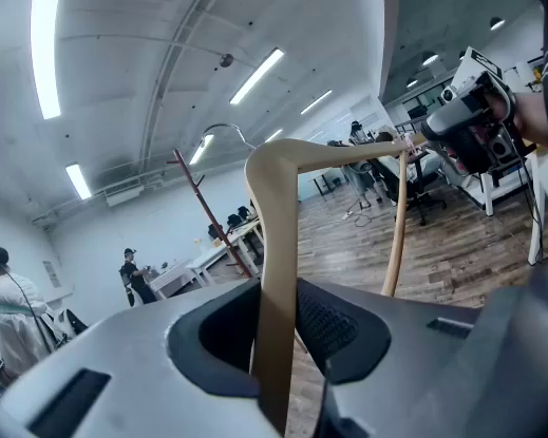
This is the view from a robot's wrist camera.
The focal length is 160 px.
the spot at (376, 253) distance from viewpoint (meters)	1.6
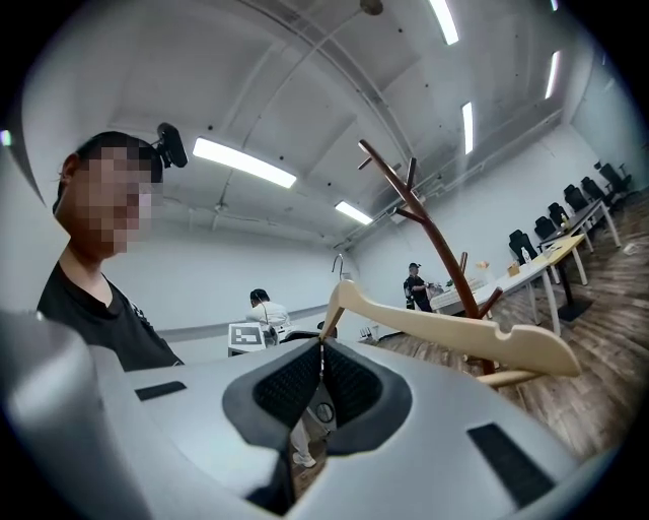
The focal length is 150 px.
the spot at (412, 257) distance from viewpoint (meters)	3.7
